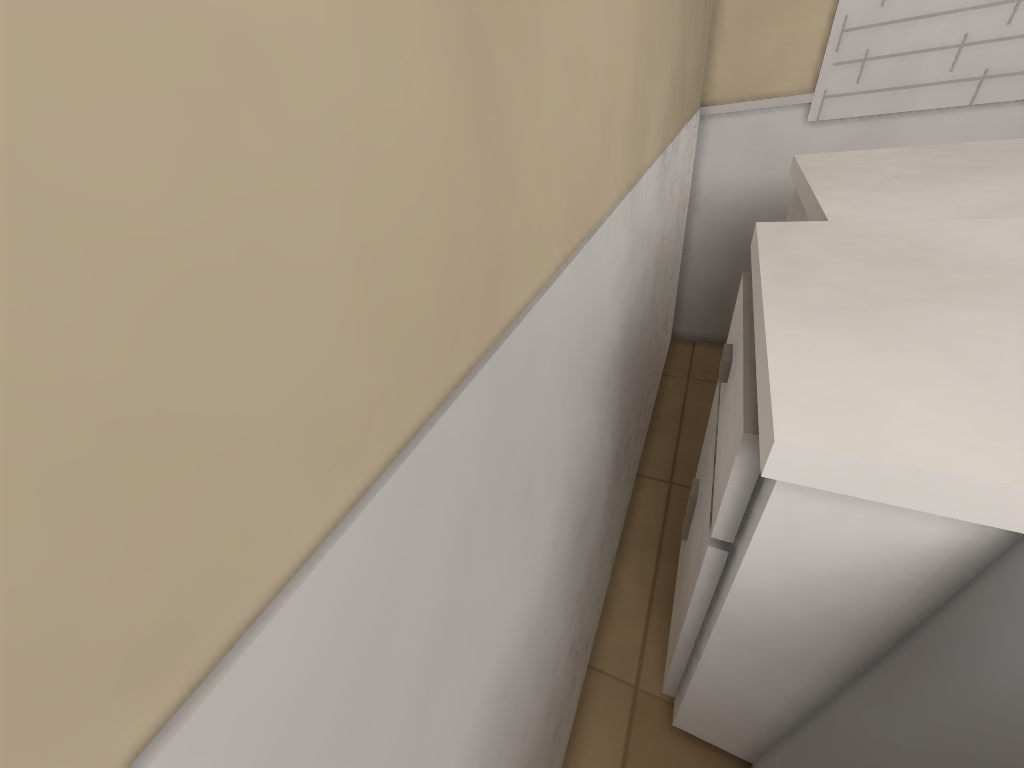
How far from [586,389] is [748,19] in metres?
1.59

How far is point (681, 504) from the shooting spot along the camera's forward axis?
1.25 meters

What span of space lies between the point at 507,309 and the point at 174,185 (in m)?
0.18

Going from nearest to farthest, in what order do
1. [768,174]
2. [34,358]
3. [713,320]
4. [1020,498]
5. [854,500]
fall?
[34,358]
[1020,498]
[854,500]
[768,174]
[713,320]

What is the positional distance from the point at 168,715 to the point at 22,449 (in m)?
0.09

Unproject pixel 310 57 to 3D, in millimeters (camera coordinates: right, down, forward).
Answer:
(-60, -97, 114)

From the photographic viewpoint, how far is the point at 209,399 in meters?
0.10

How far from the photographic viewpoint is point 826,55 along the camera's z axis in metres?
1.22

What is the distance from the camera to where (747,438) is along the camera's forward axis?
370 mm

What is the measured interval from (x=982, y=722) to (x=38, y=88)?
1.869ft

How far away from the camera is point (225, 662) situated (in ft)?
0.39

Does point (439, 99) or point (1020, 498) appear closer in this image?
point (439, 99)

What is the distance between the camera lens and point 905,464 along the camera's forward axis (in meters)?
0.25

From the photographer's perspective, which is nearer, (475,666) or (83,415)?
(83,415)

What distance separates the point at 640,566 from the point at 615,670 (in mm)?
275

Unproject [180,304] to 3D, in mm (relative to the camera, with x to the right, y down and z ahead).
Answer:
(-82, -20, 95)

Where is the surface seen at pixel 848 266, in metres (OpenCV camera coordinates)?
(0.423, -0.148, 0.482)

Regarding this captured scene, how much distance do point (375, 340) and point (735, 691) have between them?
2.584 feet

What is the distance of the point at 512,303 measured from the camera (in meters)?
0.26

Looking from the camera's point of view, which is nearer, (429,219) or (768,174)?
(429,219)

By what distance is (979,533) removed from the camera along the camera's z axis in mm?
289

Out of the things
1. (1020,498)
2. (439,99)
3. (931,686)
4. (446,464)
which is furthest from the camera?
(931,686)

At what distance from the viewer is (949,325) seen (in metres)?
0.36
